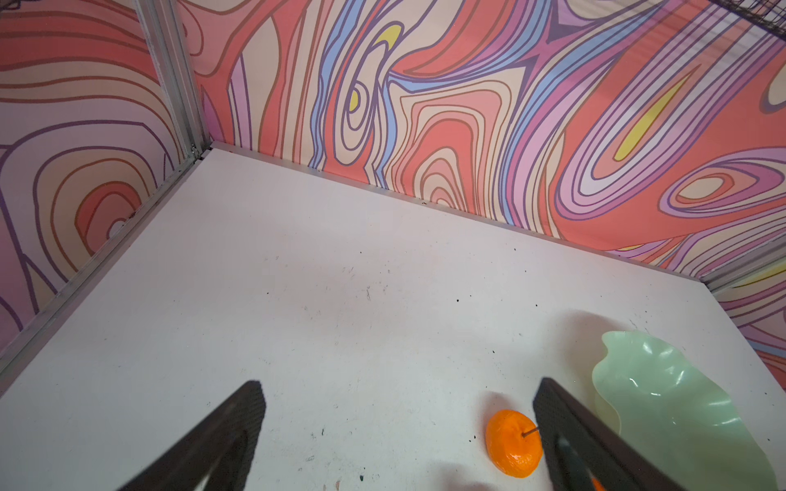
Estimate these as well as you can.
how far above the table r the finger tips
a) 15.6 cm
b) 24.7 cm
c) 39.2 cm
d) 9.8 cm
b
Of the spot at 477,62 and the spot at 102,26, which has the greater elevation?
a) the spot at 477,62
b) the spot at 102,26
a
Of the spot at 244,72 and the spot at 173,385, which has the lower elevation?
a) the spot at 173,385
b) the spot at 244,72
a
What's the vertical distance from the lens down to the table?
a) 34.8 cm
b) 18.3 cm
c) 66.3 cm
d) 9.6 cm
a
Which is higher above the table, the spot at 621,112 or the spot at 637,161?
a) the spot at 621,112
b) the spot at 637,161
a
